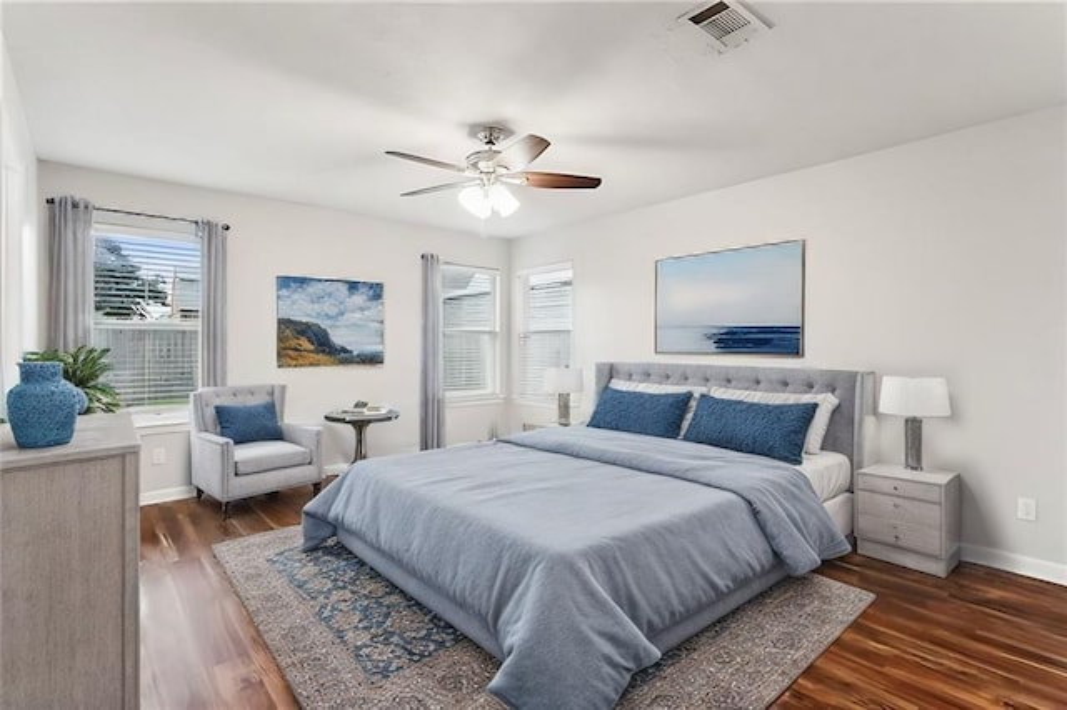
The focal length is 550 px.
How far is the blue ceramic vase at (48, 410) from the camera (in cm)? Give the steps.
Edges: (42, 361), (42, 448)
Real size ≈ 23.8 cm
Apparent size = 448 − 361 = 87 px
Depth = focal length × real size / apparent size = 550 × 23.8 / 87 = 150.5 cm
